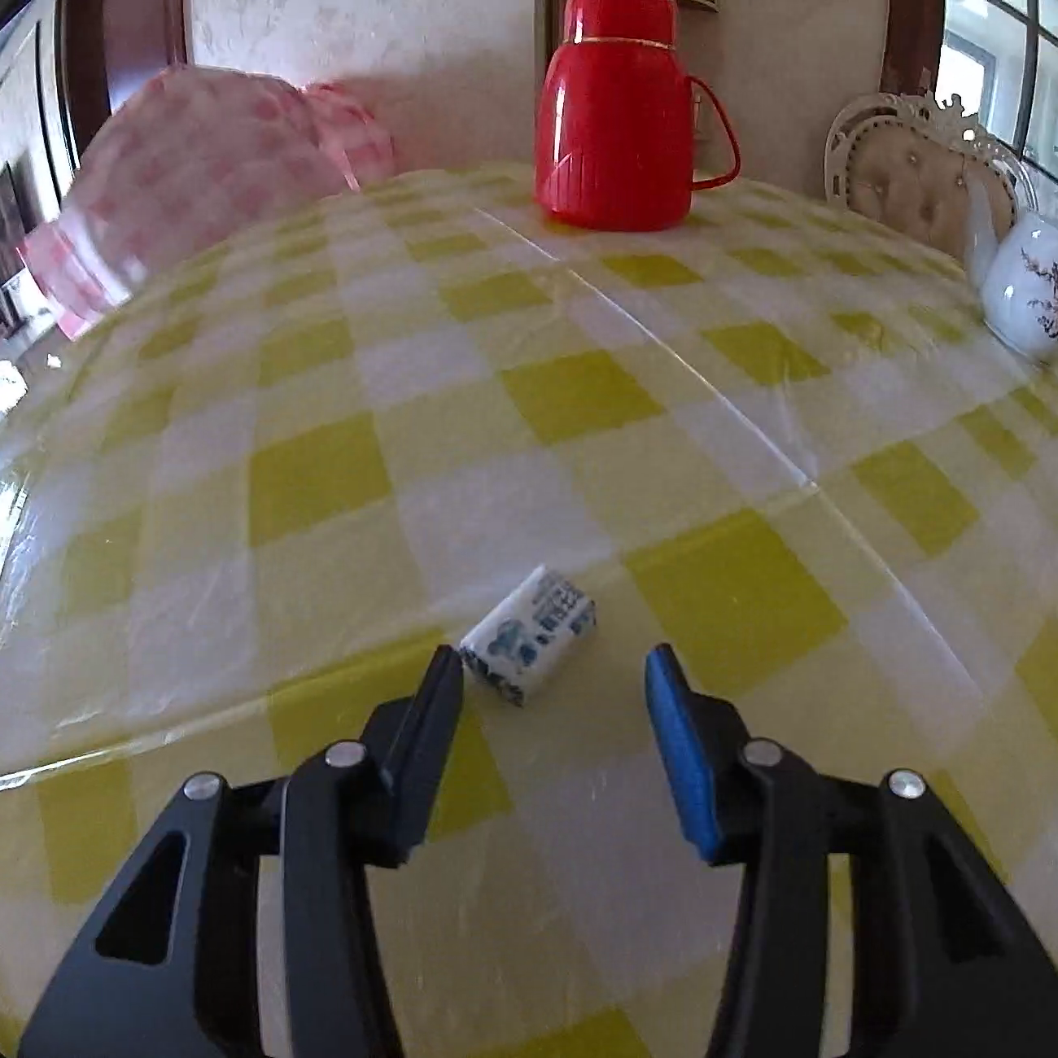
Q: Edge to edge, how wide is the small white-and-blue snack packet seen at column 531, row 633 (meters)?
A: 0.022
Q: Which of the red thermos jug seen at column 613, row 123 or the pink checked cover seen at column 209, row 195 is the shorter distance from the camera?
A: red thermos jug
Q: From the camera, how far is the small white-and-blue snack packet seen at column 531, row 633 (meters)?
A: 0.126
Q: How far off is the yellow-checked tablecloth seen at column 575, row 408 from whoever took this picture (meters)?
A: 0.201
